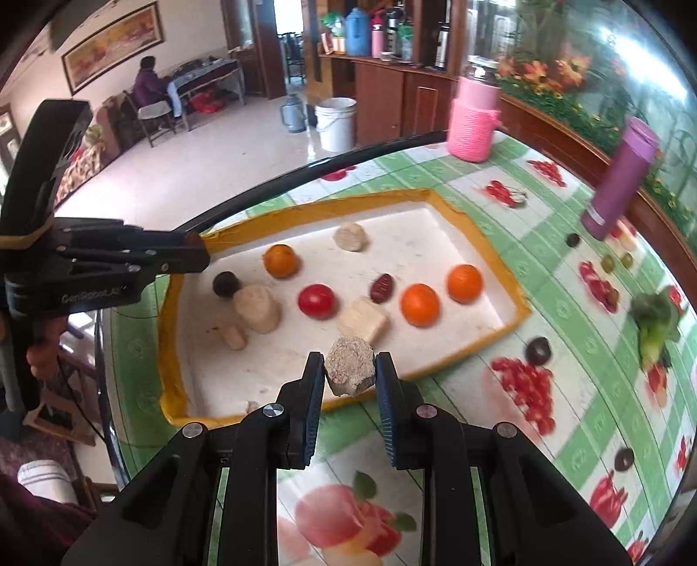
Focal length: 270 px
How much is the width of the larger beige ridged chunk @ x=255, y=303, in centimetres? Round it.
3 cm

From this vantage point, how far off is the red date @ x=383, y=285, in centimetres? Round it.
23 cm

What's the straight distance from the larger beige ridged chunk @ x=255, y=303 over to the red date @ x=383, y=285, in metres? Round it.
0.11 m

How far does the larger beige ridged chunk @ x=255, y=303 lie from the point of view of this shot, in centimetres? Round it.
21 cm

